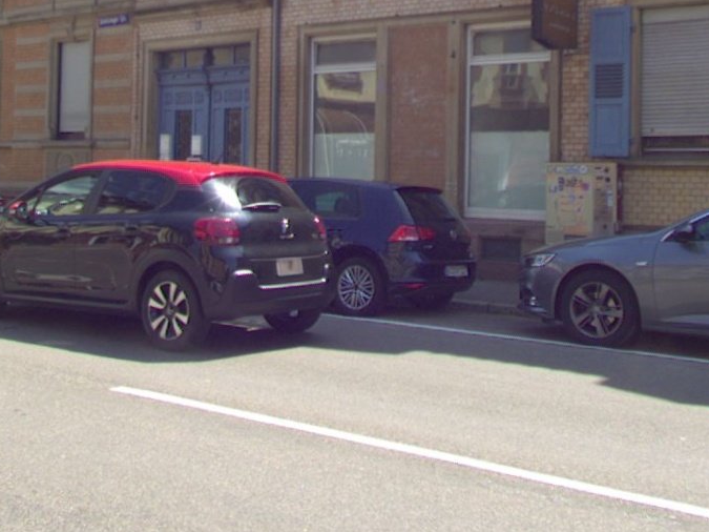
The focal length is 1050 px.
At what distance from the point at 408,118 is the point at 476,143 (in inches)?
43.1

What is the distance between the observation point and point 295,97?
633 inches

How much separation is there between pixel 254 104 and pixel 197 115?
157 centimetres

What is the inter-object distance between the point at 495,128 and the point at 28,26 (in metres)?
9.79

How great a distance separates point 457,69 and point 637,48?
2.54 m

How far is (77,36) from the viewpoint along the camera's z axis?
18898 mm

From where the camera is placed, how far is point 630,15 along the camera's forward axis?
1291 centimetres

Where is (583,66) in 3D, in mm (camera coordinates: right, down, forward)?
(2916, -2468, 13358)

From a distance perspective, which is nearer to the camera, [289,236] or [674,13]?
[289,236]

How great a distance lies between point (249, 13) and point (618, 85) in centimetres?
623

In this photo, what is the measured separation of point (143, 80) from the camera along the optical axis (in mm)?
17858

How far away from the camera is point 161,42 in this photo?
57.7 ft

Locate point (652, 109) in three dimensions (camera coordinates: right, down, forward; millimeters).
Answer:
(3678, -1883, 13069)

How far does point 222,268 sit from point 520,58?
733 cm

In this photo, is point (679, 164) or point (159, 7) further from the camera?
point (159, 7)

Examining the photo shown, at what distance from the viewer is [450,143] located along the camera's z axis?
14.5m

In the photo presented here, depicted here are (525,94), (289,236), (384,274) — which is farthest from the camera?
(525,94)

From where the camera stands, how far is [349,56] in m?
15.7

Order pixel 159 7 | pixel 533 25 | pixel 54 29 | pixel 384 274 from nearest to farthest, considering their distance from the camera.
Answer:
pixel 384 274, pixel 533 25, pixel 159 7, pixel 54 29

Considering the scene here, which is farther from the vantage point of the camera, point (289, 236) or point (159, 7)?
point (159, 7)

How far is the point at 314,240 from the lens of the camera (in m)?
7.81

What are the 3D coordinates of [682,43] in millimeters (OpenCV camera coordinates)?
(3973, -2629, 12799)

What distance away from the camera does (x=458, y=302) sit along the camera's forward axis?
1227cm
